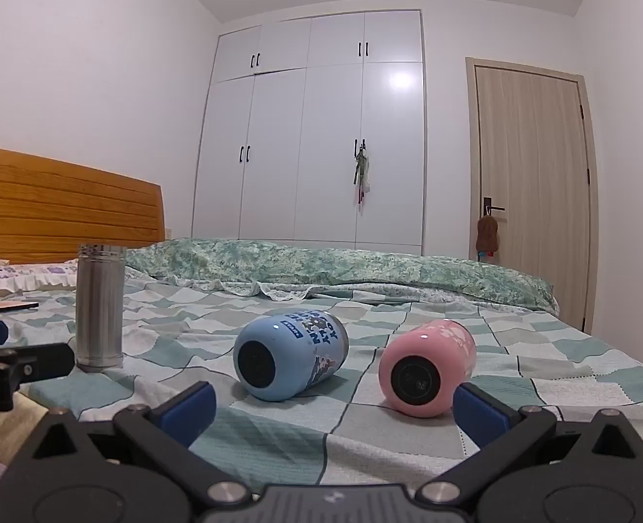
1. how far away is the spot at pixel [248, 104] from the spot at pixel [54, 426]
Give it in metres. No need to be exact. Just the number.
2.9
2. How much depth separates the spot at pixel [410, 430] from the spot at pixel [370, 287] (metres)? No need to be exact. Just the number.
0.9
3. Please tell me the depth of the spot at pixel [491, 249] as seen from the camera. Give it in metres. No need to be exact. Just the number.
2.1
4. camera to the spot at pixel [465, 243] distance pls
Give it in metres. No need to be exact. Just the number.
2.2
5. Tell which is farther away: the spot at pixel [595, 306] or the spot at pixel [248, 104].
spot at pixel [248, 104]
6. In three-dimensional space, how far apart are the spot at pixel [370, 287] and the spot at pixel [491, 249] (metres)? No need to be exact. Just the number.
1.4
7. Is the gap between the camera and the spot at pixel [54, 426] smaller than 0.1 metres?
yes
8. how far is the spot at pixel [410, 430] from the spot at pixel [465, 243] in real life
Give it in metres. No need to be exact. Just the number.
2.1
